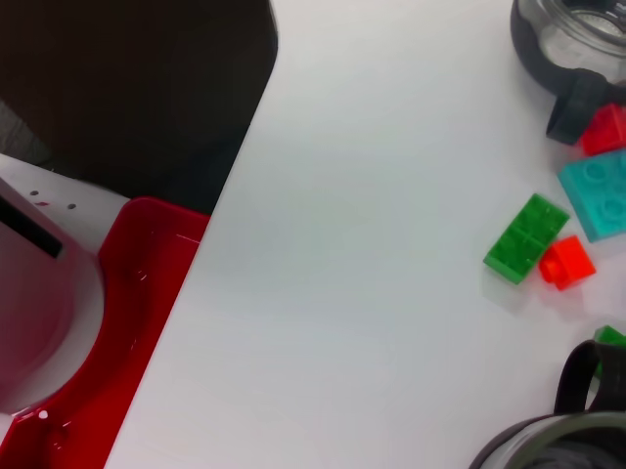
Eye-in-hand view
The estimate for the length of the green block is 3.4 cm.
From the teacup at (572, 33) to the green block at (527, 237) it is 7.5 cm.
Measured across, the green block comes to 1.6 cm.
